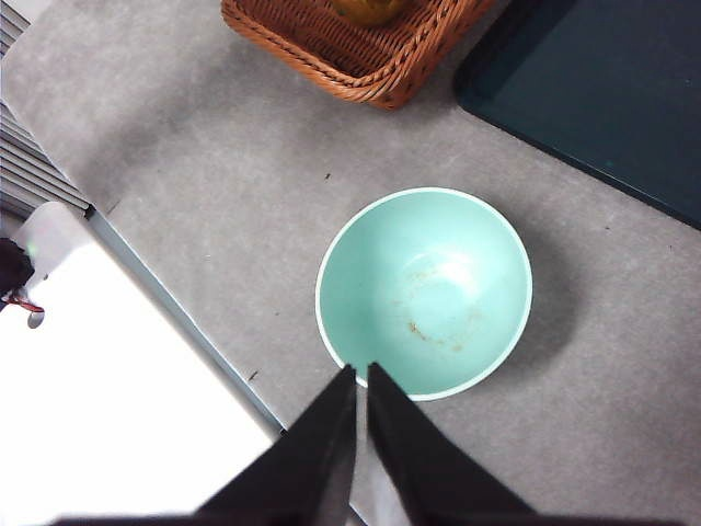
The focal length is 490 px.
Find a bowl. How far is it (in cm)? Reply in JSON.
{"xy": [424, 282], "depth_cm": 32.3}
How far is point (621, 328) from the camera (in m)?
0.277
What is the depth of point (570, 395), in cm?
27.5
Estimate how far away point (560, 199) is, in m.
0.313
